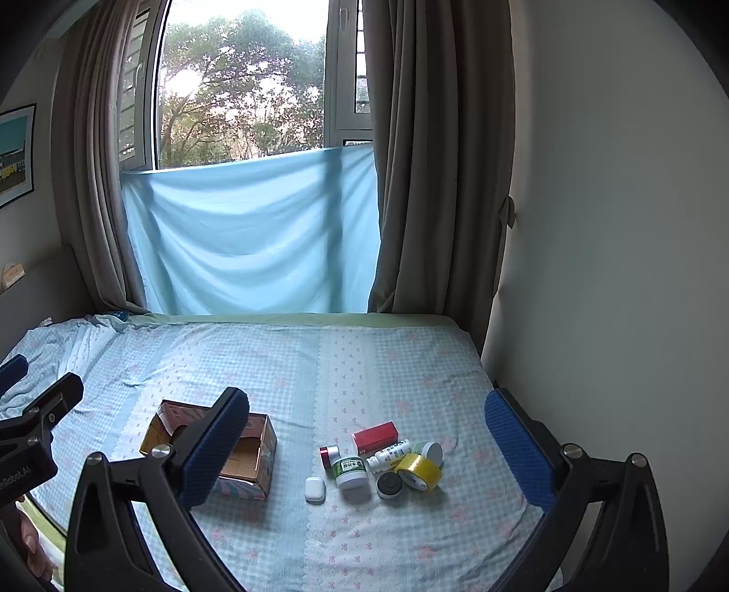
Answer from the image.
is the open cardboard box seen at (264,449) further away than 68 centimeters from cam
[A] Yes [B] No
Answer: B
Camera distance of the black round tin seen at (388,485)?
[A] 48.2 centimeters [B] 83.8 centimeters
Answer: A
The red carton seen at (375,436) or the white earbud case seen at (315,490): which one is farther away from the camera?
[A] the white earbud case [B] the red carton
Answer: B
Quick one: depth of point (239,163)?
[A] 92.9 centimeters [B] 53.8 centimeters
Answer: A
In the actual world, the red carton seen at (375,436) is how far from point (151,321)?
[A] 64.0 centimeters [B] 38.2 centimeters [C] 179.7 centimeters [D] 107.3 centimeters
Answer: D
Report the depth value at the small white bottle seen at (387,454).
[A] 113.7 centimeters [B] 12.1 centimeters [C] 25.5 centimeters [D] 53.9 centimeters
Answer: D
